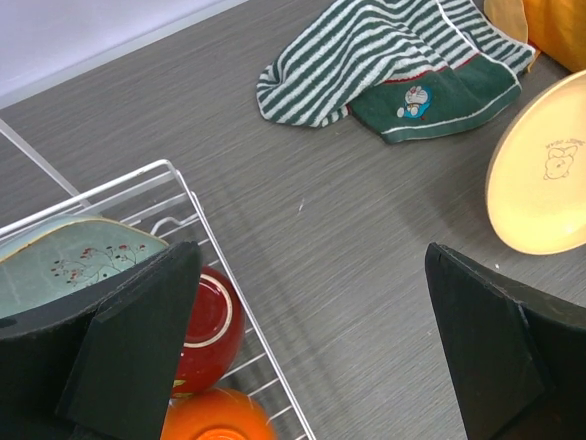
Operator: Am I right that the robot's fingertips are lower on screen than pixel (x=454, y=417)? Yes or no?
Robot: no
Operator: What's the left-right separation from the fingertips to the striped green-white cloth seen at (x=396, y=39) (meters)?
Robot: right: 0.101 m
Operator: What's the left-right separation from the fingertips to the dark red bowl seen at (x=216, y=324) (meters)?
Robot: left: 0.078 m
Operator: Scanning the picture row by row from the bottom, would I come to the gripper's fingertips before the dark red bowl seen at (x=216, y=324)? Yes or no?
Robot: no
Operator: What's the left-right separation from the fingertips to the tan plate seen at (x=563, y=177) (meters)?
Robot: right: 0.257 m
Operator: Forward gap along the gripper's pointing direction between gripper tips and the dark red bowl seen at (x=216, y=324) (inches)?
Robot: about 1.6 in
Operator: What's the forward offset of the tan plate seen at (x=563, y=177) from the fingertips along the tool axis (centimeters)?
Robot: about 19.4 cm
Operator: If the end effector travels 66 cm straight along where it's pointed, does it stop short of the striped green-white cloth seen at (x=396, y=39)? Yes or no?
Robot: no
